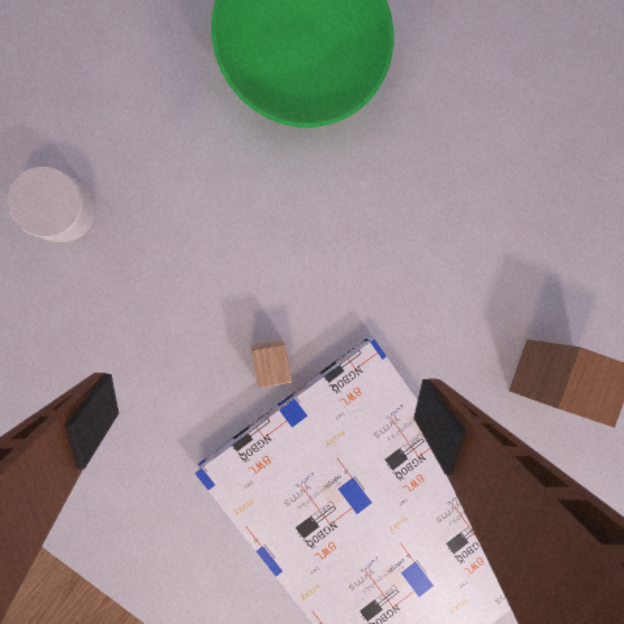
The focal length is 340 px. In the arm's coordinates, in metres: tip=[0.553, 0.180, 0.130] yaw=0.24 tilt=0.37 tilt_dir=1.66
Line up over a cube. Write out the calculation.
Cube: pixel (573, 381)
Where the gripper would land: (259, 348)
Gap right in the image ≈ 0.216 m
Gap up in the image ≈ -0.017 m
Image right, in the arm's axes = (cos(yaw), sin(yaw)) = (cos(0.24), sin(0.24)) = (0.971, 0.238)
Image up, in the arm's axes = (-sin(yaw), cos(yaw)) = (-0.238, 0.971)
Move = gap right × image right + gap up × image up = 0.216 × (0.971, 0.238) + (-0.017) × (-0.238, 0.971) = (0.214, 0.035) m
New position = tip + move = (0.553, 0.180) + (0.214, 0.035) = (0.767, 0.215) m
Length of the move = √(0.214² + 0.035²) = 0.217 m
Lined up before the move (within 0.02 m)? 0.217 ≥ 0.02, so no
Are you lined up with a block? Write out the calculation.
Block: pixel (271, 364)
Where the gripper would land: (259, 348)
Gap right in the image ≈ 0.010 m
Gap up in the image ≈ -0.011 m
Image right, in the arm's axes = (cos(yaw), sin(yaw)) = (cos(0.24), sin(0.24)) = (0.971, 0.238)
Image up, in the arm's axes = (-sin(yaw), cos(yaw)) = (-0.238, 0.971)
Move = gap right × image right + gap up × image up = 0.010 × (0.971, 0.238) + (-0.011) × (-0.238, 0.971) = (0.012, -0.008) m
New position = tip + move = (0.553, 0.180) + (0.012, -0.008) = (0.565, 0.172) m
Length of the move = √(0.012² + (-0.008)²) = 0.014 m
Lined up (within 0.02 m)? 0.014 < 0.02, so yes
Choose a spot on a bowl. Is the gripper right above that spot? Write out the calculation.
Bowl: pixel (304, 55)
Where the gripper would land: (259, 348)
Gap right in the image ≈ 0.030 m
Gap up in the image ≈ 0.217 m
Image right, in the arm's axes = (cos(yaw), sin(yaw)) = (cos(0.24), sin(0.24)) = (0.971, 0.238)
Image up, in the arm's axes = (-sin(yaw), cos(yaw)) = (-0.238, 0.971)
Move = gap right × image right + gap up × image up = 0.030 × (0.971, 0.238) + 0.217 × (-0.238, 0.971) = (-0.023, 0.218) m
New position = tip + move = (0.553, 0.180) + (-0.023, 0.218) = (0.530, 0.398) m
Length of the move = √((-0.023)² + 0.218²) = 0.219 m
Lined up (within 0.02 m)? 0.219 ≥ 0.02, so no
